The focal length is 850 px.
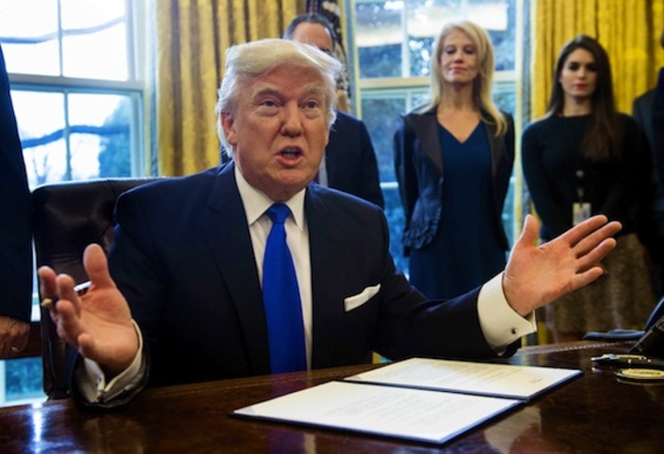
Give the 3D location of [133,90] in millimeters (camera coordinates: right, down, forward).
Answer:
(-914, -629, 3924)

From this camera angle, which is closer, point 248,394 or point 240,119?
point 248,394

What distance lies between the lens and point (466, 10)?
4.73 m

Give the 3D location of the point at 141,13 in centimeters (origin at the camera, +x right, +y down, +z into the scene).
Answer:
(-88, -99, 391)

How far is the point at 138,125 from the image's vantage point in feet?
13.0

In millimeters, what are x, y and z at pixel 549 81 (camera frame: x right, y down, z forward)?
(1136, -761, 4449)

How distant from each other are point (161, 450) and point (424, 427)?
12.2 inches

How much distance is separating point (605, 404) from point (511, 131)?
2668 mm

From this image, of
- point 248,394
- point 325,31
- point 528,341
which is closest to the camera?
point 248,394

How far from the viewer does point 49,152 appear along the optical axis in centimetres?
371

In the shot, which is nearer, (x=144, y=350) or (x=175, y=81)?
(x=144, y=350)

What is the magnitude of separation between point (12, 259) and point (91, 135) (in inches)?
79.9

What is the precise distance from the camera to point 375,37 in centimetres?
464

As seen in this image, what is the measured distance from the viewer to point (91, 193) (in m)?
1.90

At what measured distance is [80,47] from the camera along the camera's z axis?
3.81 metres

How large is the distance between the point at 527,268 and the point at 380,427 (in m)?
0.66

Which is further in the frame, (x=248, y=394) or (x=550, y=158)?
(x=550, y=158)

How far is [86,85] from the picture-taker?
149 inches

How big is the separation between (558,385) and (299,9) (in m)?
3.04

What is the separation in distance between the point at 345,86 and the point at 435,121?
1.75 ft

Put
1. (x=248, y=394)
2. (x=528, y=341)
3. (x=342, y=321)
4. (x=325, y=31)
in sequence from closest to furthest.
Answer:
(x=248, y=394), (x=342, y=321), (x=325, y=31), (x=528, y=341)

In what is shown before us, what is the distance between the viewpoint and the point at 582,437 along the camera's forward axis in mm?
990

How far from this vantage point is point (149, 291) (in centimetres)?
160
